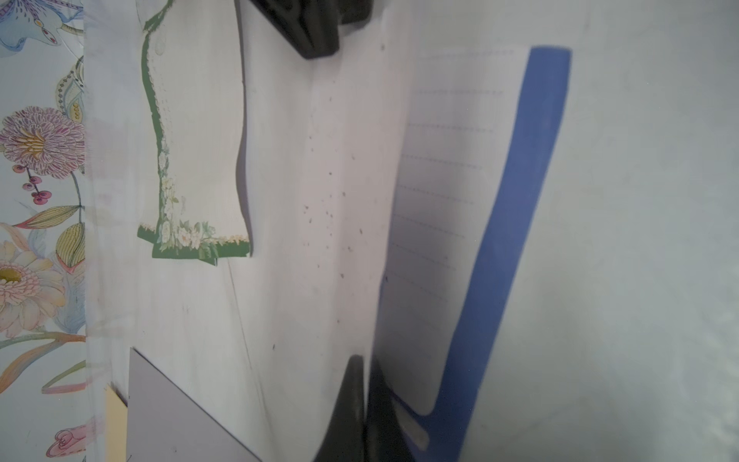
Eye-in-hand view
Input: What depth would a depth sensor at the camera report for point (x=479, y=145)?
Output: 7.5 centimetres.
Input: How far is point (x=479, y=145) from point (x=127, y=228)?
Output: 33.1 centimetres.
Input: So how far away from us is point (x=356, y=254) in this picture?
Output: 10.0 centimetres.
